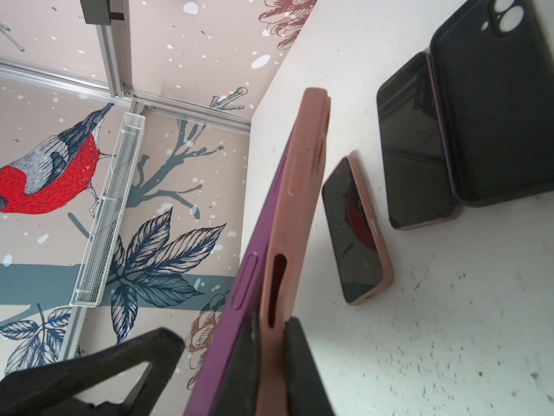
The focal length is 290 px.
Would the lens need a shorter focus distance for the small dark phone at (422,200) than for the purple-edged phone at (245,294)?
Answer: No
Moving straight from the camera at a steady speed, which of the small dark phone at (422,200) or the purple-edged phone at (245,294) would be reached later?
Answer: The small dark phone
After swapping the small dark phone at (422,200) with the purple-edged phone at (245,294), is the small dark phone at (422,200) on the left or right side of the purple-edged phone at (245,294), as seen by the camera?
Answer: Left
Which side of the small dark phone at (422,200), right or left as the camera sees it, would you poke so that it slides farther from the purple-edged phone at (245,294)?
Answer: Left
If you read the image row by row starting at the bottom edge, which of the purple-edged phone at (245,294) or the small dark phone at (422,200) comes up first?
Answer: The purple-edged phone
